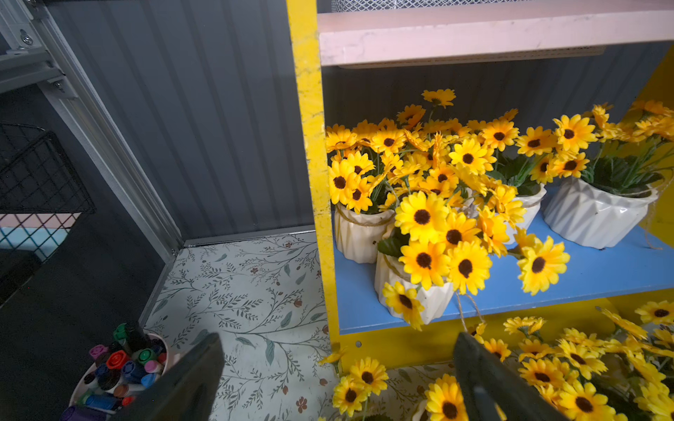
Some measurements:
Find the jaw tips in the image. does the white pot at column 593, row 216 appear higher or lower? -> higher
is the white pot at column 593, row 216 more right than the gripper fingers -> yep
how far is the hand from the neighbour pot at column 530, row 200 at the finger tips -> 33.3 cm
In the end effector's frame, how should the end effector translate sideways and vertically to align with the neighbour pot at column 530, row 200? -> right by 25.1 cm, then down by 4.0 cm
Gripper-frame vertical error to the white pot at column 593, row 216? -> down by 6.4 cm
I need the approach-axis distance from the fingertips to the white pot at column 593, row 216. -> 21.8 cm
